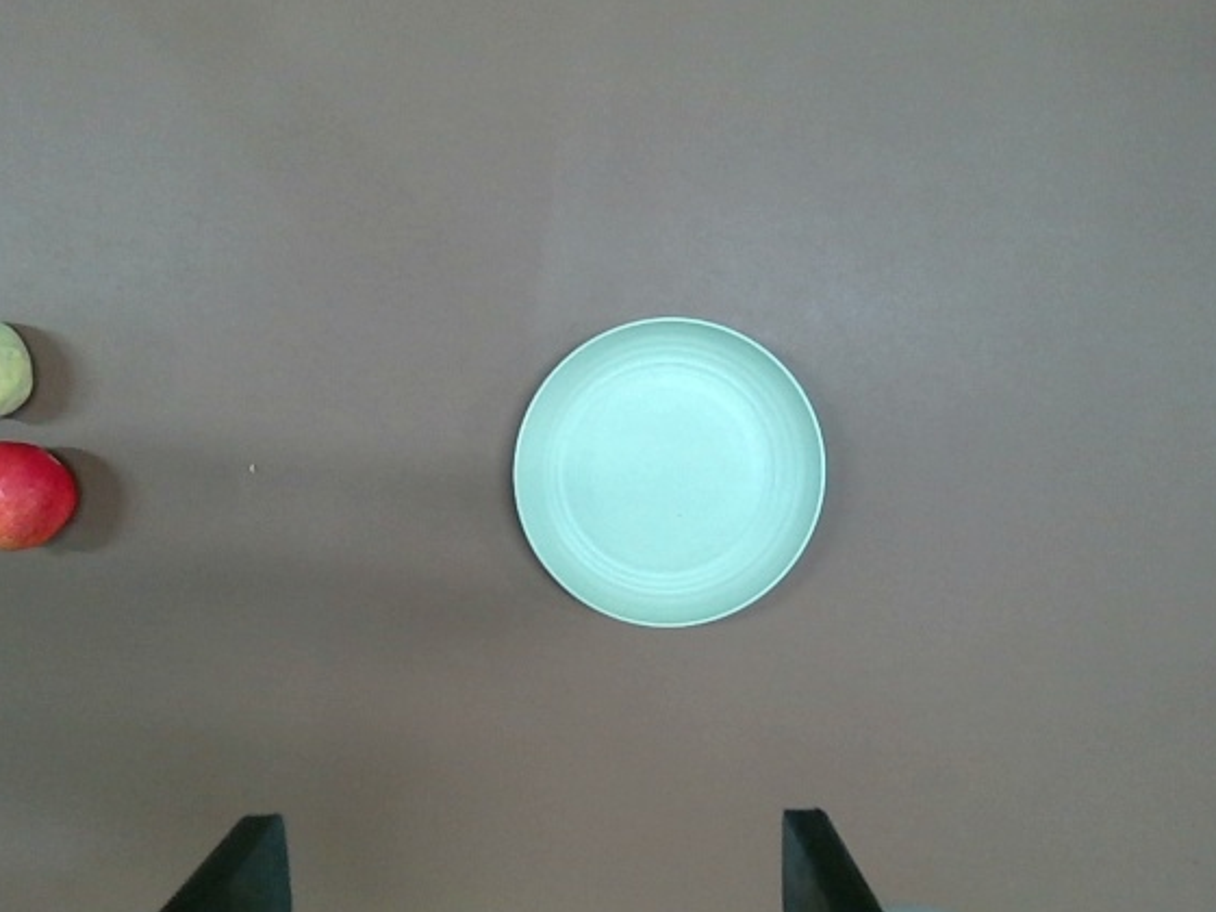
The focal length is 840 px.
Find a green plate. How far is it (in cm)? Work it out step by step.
Position in the image: (669, 463)
Edge pixels: (515, 472), (824, 472)
Size in the image = 824 - 515 = 309 px
Real size ≈ 22.2 cm
Depth = focal length · real size / size in the image = 840 · 22.2 / 309 = 60.3 cm
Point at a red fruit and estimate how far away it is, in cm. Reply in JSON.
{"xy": [9, 494], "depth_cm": 58.2}
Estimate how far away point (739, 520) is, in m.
0.624
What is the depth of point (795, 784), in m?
0.667
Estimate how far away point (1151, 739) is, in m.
0.648
